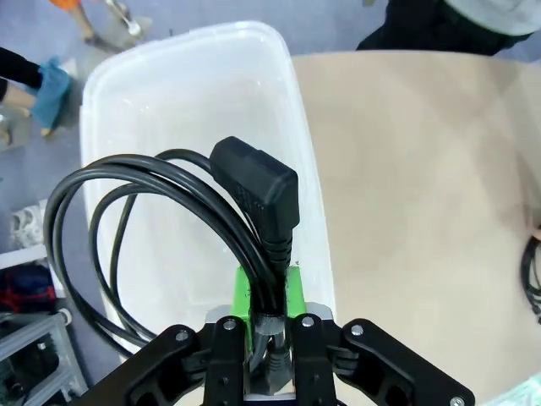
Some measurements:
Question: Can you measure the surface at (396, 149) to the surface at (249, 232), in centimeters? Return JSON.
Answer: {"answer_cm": 31.0}

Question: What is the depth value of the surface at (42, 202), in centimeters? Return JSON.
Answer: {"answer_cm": 127.4}

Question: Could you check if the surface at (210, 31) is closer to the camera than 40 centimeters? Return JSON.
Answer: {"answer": true}

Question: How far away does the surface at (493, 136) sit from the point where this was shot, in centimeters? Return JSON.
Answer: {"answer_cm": 36.3}

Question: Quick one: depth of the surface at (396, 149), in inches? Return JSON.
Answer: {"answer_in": 14.5}

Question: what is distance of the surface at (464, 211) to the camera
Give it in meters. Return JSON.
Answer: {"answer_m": 0.368}

